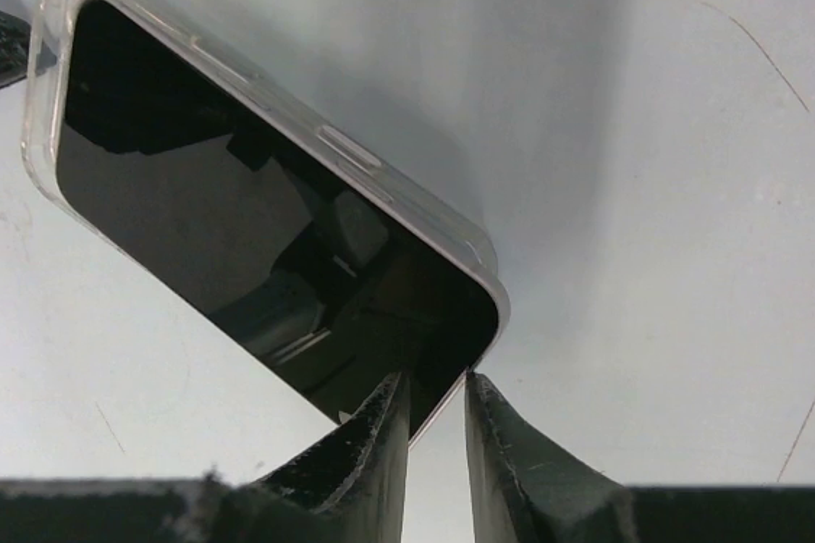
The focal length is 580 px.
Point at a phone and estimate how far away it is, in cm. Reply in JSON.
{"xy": [320, 258], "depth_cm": 16.3}
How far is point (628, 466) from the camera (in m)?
0.18
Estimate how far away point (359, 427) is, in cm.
10.5
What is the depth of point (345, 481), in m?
0.08
